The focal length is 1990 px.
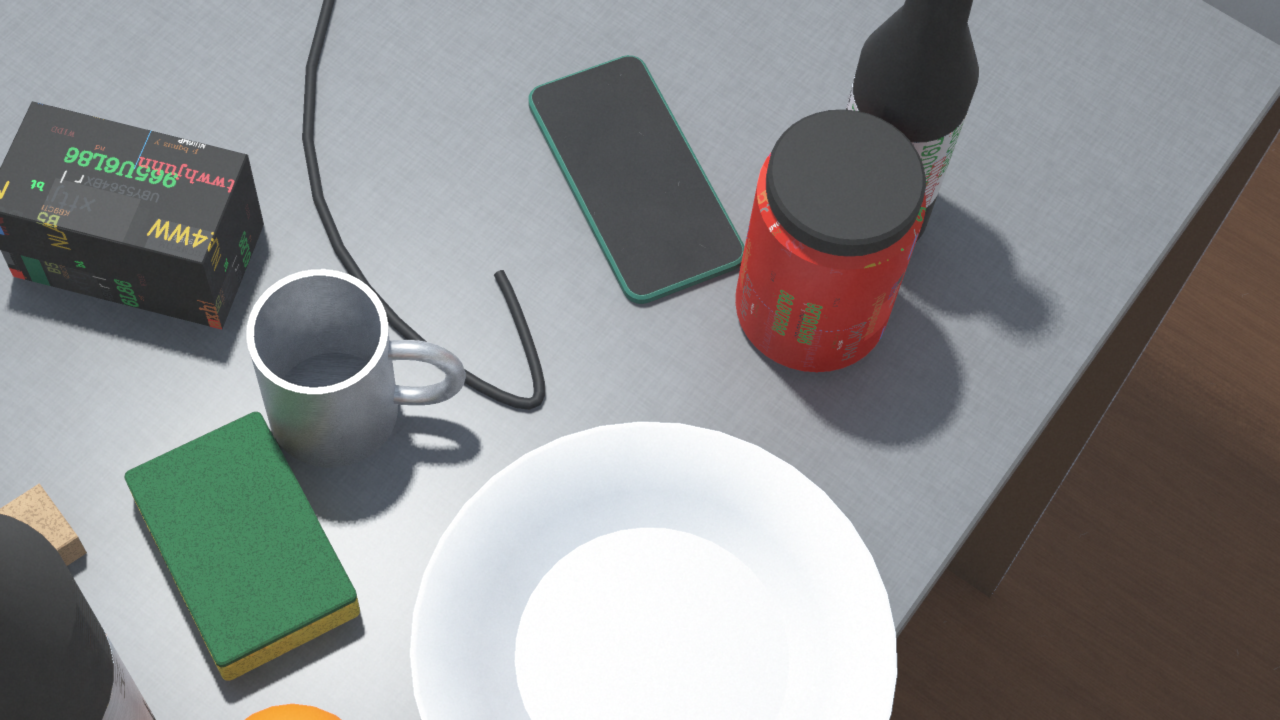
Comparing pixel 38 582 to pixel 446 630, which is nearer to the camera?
pixel 38 582

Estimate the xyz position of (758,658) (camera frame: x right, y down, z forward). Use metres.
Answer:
(0.059, 0.148, 0.987)

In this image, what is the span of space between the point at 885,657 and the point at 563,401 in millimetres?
217

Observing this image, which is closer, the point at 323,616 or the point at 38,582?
the point at 38,582

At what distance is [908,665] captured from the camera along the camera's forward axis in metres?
1.961

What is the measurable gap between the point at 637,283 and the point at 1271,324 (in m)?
1.281

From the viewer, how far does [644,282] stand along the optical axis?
3.525ft

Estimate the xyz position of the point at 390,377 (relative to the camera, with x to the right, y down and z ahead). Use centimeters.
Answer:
(-12.5, 0.9, 99.4)

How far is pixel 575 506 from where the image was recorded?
1.012 meters

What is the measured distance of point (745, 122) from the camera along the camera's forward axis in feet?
3.720

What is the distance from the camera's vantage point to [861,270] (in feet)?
3.150

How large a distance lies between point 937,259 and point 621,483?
0.744 ft

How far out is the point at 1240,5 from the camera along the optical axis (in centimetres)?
117.3

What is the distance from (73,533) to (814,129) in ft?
1.359

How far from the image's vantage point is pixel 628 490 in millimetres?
1017

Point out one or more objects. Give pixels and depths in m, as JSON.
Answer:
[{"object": "phone", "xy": [636, 179], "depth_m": 1.103}, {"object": "mug", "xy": [329, 350], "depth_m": 1.048}]

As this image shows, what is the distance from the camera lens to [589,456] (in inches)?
39.95

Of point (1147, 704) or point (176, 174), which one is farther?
point (1147, 704)
